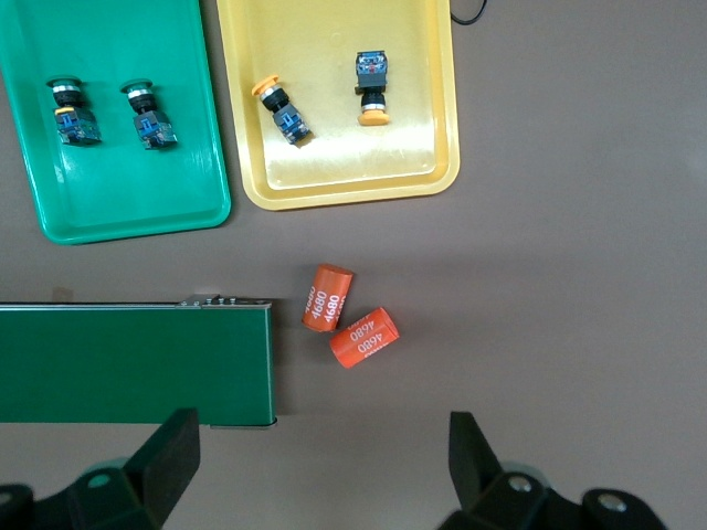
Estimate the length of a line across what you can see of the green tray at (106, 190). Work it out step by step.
Physical size ≈ 25.0 cm
Edges: (17, 127), (212, 96)
Size in the image = √((212 - 17)² + (127 - 96)²) = 197 px
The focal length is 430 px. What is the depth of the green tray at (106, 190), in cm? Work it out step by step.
Distance = focal length · physical size / size in the image = 430 · 25.0 / 197 = 54.6 cm
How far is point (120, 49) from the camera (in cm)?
52.7
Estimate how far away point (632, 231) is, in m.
0.538
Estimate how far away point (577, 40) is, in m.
0.503
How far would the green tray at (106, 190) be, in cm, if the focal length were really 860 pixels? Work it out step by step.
Distance = focal length · physical size / size in the image = 860 · 25.0 / 197 = 109.1 cm
